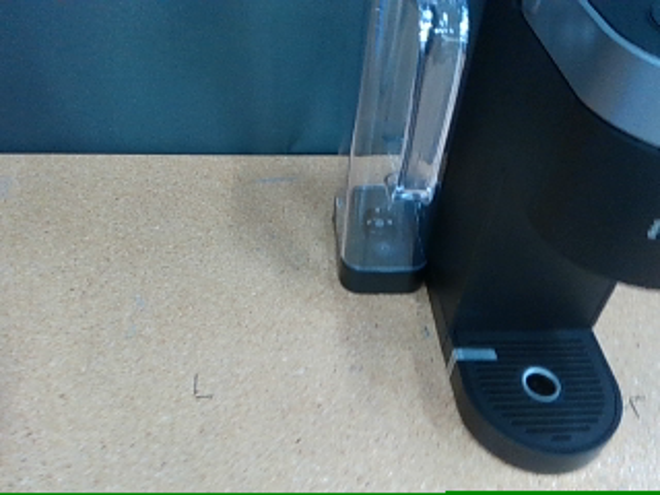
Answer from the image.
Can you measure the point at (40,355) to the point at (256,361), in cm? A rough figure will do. 17
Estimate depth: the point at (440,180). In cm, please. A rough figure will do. 50
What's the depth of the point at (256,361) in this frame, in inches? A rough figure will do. 20
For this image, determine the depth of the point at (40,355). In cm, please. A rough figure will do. 49
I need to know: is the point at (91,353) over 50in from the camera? no
